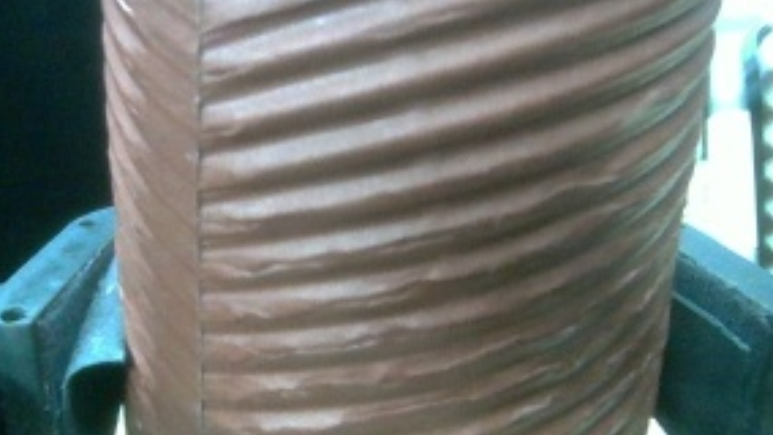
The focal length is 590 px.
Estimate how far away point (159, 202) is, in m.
0.055
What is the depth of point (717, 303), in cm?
7.0
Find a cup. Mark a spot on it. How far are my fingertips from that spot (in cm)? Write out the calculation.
Where the fingertips would meet: at (361, 230), depth ≈ 11.2 cm
Cup: at (420, 207), depth ≈ 4.9 cm
Forward = object depth - fingertip depth = 4.9 - 11.2 = -6.3 cm
Right of the fingertips ≈ 0.0 cm
Down from the fingertips ≈ -0.6 cm
Total distance = sqrt(forward^2 + right^2 + down^2) = sqrt((-6.3)^2 + 0.0^2 + (-0.6)^2) = 6.3 cm
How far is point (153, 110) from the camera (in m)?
0.053
